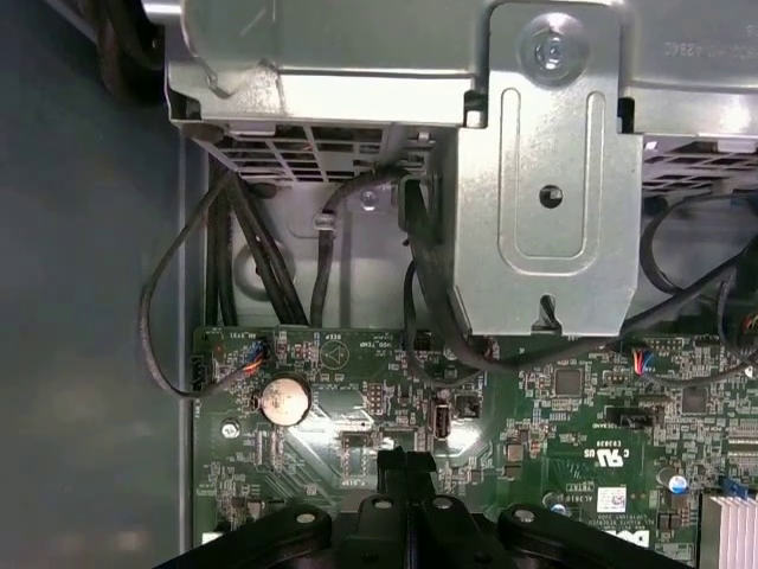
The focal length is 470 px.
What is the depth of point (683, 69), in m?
0.122
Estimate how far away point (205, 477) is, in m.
0.205
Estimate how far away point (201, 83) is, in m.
0.118
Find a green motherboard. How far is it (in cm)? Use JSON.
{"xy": [575, 438], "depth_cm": 21.0}
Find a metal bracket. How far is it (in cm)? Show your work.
Location: (546, 206)
Edges: (457, 166), (638, 172)
Size in the image = √((638 - 457)² + (172 - 166)²) = 181 px
Real size ≈ 4.8 cm
Distance from the camera = focal length × real size / size in the image = 470 × 4.8 / 181 = 12.5 cm
